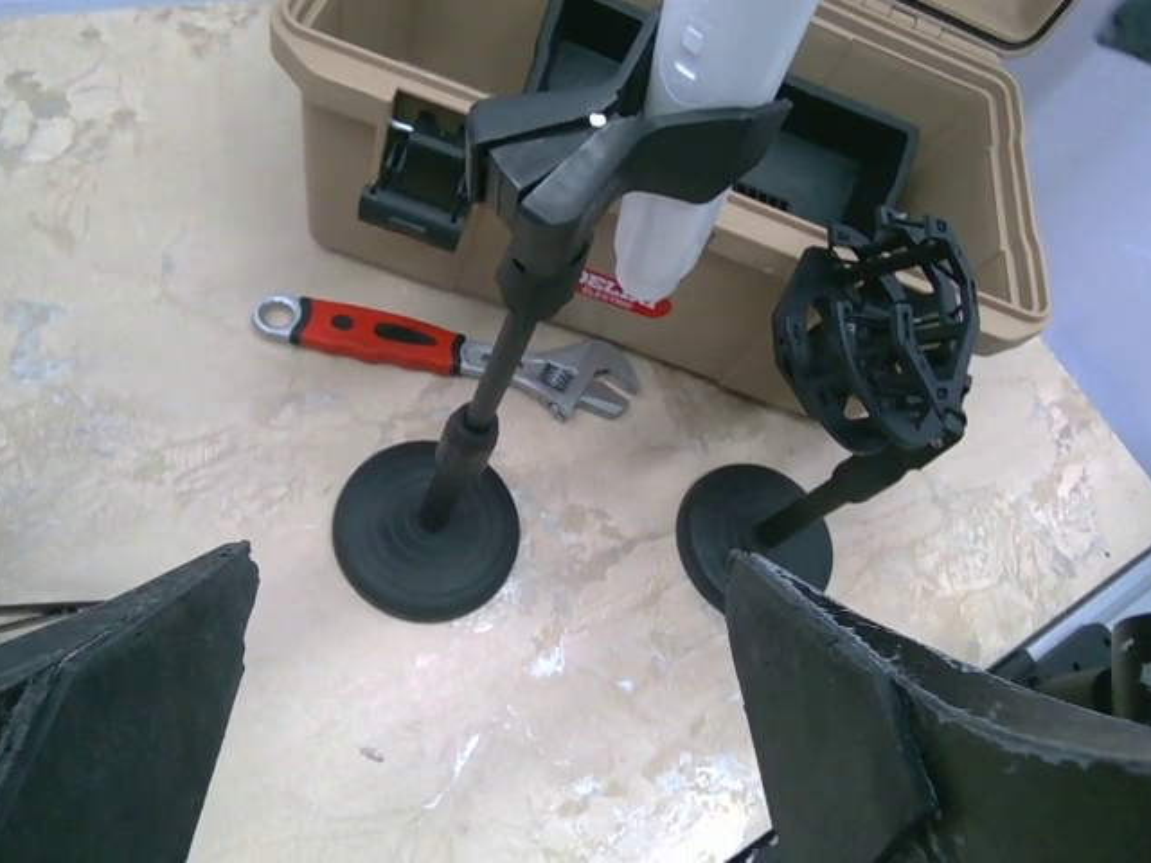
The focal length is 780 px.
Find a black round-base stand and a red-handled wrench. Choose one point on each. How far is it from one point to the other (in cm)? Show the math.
Black round-base stand: at (428, 574), depth ≈ 43.7 cm
Red-handled wrench: at (365, 333), depth ≈ 49.1 cm
Difference in the image plane ≈ 15.1 cm
Depth difference = 49.1 - 43.7 = 5.4 cm
Distance = sqrt(difference in the image plane^2 + depth difference^2) = sqrt(15.1^2 + 5.4^2) = 16.0 cm
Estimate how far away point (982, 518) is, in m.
0.583
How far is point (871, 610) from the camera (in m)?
0.522
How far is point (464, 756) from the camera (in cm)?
41.4
